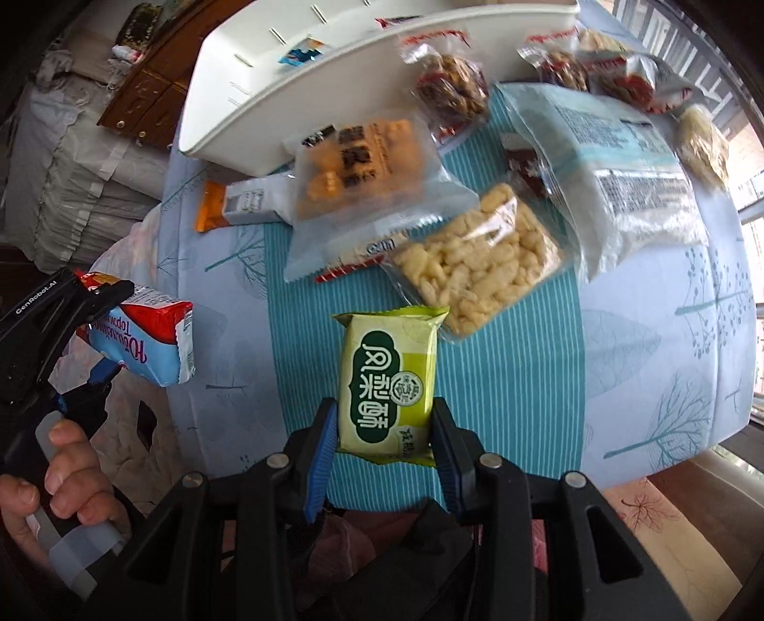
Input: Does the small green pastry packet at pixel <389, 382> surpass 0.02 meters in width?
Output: Yes
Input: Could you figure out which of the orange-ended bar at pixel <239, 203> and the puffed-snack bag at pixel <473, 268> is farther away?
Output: The orange-ended bar
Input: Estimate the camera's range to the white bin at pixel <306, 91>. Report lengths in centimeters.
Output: 13.2 centimeters
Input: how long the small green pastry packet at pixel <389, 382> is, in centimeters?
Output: 6.0 centimeters
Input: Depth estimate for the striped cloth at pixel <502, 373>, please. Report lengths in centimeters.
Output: 17.2 centimeters
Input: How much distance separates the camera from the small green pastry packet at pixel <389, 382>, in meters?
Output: 0.109 meters
